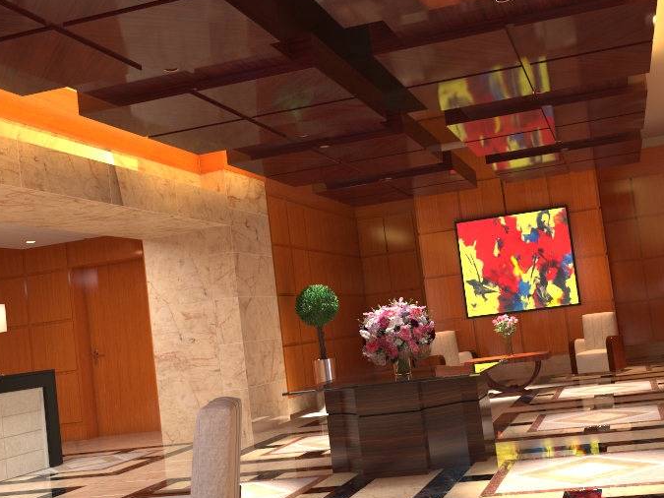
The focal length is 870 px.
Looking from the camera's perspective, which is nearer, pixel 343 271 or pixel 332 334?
pixel 332 334

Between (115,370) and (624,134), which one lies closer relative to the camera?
(624,134)

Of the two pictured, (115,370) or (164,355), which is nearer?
(164,355)

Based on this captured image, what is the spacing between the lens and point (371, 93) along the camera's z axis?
8.58 m

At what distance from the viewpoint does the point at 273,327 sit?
12.5 meters

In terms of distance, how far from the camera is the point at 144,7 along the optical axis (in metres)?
5.46

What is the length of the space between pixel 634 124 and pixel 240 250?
537 cm

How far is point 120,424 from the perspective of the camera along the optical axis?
45.7 ft

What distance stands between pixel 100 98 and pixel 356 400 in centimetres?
335

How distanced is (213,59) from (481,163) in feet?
30.3

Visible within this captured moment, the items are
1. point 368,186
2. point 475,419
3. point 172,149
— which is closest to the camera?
point 475,419

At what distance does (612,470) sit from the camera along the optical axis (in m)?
5.85

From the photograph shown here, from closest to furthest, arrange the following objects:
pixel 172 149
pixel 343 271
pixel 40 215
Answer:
pixel 40 215
pixel 172 149
pixel 343 271

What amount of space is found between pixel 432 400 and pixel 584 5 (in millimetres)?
3236

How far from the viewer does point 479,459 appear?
6952 mm

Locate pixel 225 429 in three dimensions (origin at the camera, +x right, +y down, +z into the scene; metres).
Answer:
(-0.38, 0.65, 3.18)

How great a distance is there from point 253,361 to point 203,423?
861 cm

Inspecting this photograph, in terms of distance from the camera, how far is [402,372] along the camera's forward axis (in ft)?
24.2

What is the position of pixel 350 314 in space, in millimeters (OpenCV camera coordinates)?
(371, 1279, 17057)

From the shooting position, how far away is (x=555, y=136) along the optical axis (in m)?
11.0

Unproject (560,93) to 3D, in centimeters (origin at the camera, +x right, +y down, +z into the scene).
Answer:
(240, -164, 902)

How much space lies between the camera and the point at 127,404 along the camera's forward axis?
13.9 metres

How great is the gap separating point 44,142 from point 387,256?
33.4 feet
